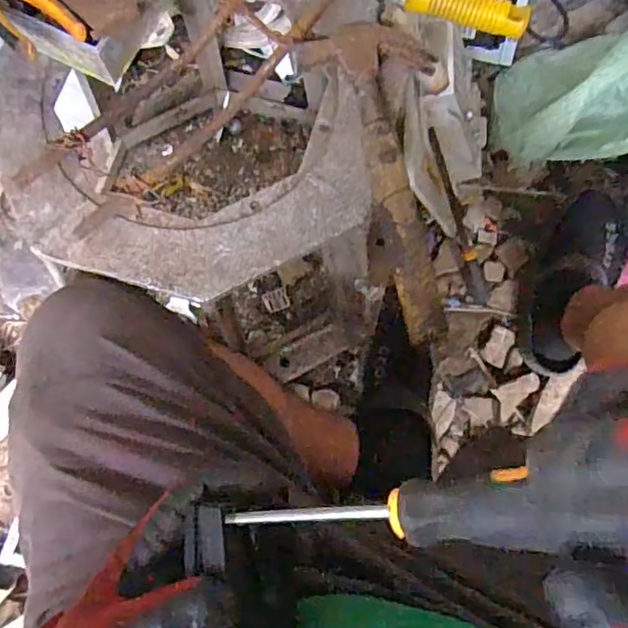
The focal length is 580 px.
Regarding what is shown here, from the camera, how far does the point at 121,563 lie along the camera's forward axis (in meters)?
0.311

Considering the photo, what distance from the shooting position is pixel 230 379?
1.775ft

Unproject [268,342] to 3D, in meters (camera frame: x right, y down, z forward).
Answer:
(-0.067, 0.040, 0.839)

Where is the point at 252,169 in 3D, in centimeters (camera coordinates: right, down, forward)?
(-10.0, -23.4, 91.8)

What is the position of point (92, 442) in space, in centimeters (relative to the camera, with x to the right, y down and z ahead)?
(-16.2, 9.3, 41.7)

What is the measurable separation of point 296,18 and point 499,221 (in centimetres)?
46.8

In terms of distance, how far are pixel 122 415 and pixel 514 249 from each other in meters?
0.666

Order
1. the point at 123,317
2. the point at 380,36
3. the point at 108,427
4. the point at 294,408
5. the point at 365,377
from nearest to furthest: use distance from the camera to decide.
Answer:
the point at 108,427 < the point at 123,317 < the point at 380,36 < the point at 294,408 < the point at 365,377

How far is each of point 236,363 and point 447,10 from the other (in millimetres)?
376

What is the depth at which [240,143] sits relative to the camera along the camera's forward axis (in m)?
0.914

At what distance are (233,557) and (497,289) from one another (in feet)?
2.273

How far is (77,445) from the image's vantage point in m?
0.416

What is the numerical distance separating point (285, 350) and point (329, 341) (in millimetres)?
63

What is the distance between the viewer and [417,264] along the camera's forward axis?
0.476 m

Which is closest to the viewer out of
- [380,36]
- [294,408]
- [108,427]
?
[108,427]

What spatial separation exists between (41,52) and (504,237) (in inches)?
26.88

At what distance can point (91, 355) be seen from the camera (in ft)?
1.467

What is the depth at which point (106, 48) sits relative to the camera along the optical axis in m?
0.502

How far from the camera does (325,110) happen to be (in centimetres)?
54.9

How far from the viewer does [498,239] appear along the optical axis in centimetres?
91.0

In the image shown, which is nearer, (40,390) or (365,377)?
(40,390)

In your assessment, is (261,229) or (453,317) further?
(453,317)

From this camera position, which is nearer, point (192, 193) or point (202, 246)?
point (202, 246)
